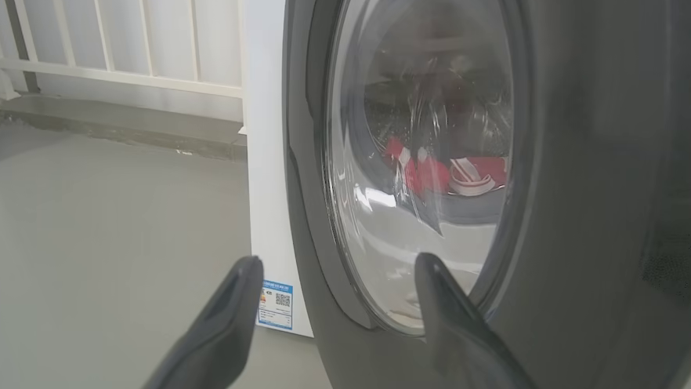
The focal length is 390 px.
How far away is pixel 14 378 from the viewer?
1.913 feet

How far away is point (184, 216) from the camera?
3.443ft

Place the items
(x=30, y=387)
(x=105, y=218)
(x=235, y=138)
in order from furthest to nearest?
(x=235, y=138)
(x=105, y=218)
(x=30, y=387)

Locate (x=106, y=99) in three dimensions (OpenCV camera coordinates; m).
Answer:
(-0.958, -0.380, 1.501)

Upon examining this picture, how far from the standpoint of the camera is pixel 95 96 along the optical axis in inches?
59.18

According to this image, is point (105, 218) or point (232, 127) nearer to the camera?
point (105, 218)

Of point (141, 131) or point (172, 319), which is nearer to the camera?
point (172, 319)

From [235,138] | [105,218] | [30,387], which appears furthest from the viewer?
[235,138]

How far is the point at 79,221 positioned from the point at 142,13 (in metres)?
0.702

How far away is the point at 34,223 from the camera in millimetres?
973

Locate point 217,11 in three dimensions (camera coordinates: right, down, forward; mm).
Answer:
(-405, -577, 1203)

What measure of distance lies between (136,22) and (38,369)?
1.104m

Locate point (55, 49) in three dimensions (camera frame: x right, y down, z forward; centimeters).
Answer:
(-105.9, -53.1, 135.0)

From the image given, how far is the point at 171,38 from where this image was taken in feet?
4.149

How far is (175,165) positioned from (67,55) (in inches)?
22.56

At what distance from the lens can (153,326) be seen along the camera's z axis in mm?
705

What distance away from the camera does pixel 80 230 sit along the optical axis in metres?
0.963

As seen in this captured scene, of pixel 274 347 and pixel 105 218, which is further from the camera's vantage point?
pixel 105 218

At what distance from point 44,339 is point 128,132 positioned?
924 millimetres

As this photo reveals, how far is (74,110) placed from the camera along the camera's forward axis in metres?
1.453

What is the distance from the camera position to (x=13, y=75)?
1421mm

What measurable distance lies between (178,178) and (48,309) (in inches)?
23.36

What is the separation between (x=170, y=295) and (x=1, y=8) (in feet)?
4.395
